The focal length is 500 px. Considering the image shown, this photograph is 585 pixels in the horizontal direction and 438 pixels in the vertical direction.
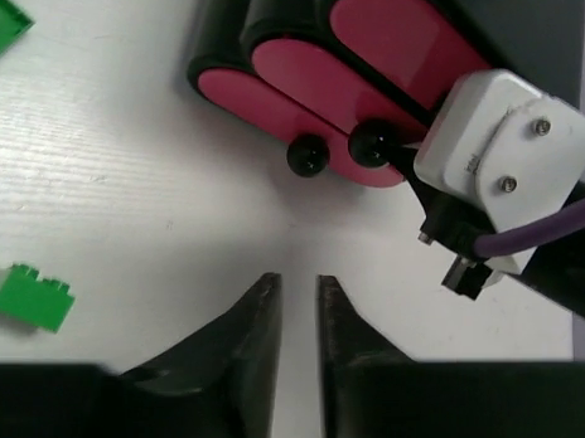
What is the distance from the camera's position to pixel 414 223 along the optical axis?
0.478 metres

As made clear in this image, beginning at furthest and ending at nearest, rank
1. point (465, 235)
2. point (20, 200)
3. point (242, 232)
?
point (242, 232) > point (20, 200) > point (465, 235)

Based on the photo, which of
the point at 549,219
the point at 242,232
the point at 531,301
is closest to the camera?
the point at 549,219

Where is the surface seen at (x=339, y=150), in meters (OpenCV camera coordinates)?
(0.034, -0.049, 0.354)

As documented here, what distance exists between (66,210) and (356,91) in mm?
172

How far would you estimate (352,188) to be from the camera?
0.425m

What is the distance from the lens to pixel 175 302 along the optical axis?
1.029 feet

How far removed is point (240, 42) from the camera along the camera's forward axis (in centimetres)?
26.2

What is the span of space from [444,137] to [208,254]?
208 mm

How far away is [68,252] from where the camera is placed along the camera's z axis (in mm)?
275

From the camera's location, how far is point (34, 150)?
268 mm

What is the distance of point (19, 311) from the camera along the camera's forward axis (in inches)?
9.08

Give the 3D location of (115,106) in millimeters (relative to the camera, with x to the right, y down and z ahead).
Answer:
(-104, -66, 297)

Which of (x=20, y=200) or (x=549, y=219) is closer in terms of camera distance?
(x=549, y=219)

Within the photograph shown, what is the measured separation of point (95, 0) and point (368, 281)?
29.1 centimetres

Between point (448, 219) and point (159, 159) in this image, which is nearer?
point (448, 219)

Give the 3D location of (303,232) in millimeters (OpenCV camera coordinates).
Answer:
(9, 10, 385)

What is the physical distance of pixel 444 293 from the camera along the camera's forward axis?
0.505 metres

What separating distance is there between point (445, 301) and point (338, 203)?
0.182 metres

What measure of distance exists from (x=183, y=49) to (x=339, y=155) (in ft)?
0.421

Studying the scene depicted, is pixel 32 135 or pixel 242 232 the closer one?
pixel 32 135

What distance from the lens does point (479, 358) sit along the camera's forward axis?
0.548 meters

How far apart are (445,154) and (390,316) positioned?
314mm
